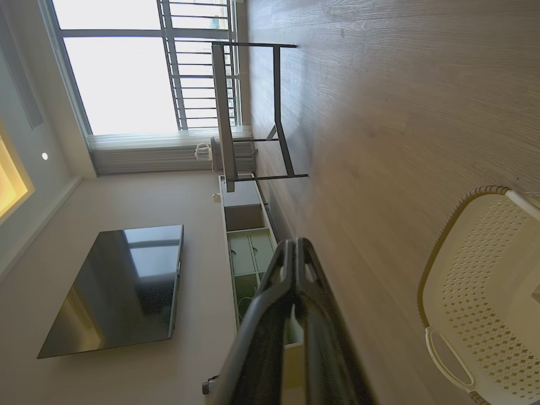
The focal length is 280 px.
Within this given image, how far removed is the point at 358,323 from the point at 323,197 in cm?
65.8

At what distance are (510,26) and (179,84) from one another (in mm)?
3542

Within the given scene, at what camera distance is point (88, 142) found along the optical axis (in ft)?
11.194

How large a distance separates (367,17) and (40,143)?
328.3 centimetres

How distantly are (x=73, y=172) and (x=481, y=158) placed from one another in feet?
12.755

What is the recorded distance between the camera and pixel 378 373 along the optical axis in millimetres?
999

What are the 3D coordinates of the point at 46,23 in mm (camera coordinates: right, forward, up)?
(-2124, 2669, 1703)

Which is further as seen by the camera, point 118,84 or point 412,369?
point 118,84

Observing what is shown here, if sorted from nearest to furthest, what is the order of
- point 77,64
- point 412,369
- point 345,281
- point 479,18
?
1. point 479,18
2. point 412,369
3. point 345,281
4. point 77,64

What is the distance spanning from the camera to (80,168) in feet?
10.882

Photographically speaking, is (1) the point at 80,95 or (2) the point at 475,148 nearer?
(2) the point at 475,148

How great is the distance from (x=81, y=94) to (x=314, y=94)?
120.64 inches

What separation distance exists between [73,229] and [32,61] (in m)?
1.721

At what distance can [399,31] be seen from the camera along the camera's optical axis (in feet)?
2.441

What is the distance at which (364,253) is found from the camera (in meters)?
1.056

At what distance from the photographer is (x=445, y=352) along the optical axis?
0.430 metres

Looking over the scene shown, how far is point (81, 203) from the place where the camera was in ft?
9.466

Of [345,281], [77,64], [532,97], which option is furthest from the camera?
[77,64]

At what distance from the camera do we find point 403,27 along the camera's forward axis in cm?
72.7

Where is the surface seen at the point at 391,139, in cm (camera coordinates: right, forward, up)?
(37.3, 82.3, 19.2)

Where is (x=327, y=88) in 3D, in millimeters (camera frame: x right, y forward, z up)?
(281, 1332, 559)

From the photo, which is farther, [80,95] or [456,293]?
[80,95]

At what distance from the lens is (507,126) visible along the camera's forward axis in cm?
44.8
